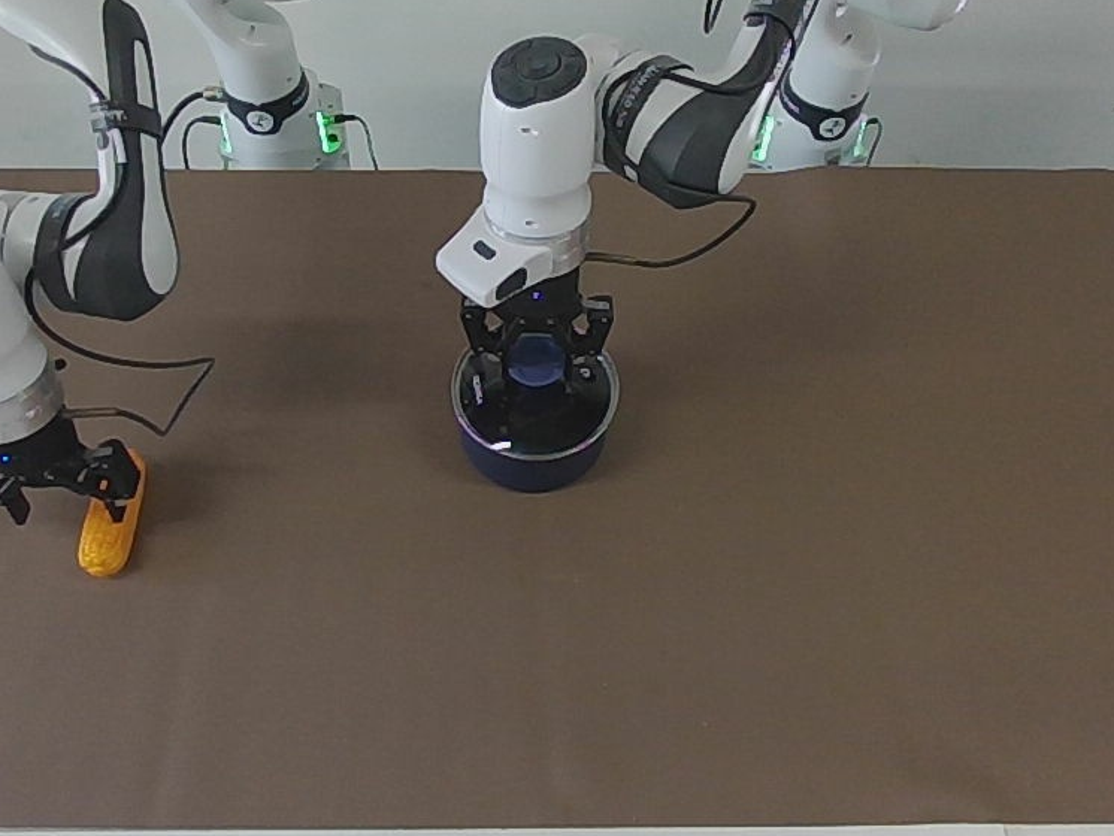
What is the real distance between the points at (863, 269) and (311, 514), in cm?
72.1
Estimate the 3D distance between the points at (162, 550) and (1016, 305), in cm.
101.3
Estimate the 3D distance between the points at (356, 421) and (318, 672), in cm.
27.1
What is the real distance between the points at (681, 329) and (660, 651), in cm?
38.9
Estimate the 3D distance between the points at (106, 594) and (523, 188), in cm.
58.1
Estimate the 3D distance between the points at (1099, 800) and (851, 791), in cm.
21.6
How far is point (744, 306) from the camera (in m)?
1.114
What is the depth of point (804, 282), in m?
1.138
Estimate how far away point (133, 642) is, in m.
0.864
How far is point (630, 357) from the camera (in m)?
1.071
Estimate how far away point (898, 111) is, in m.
1.985
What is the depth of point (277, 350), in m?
1.068
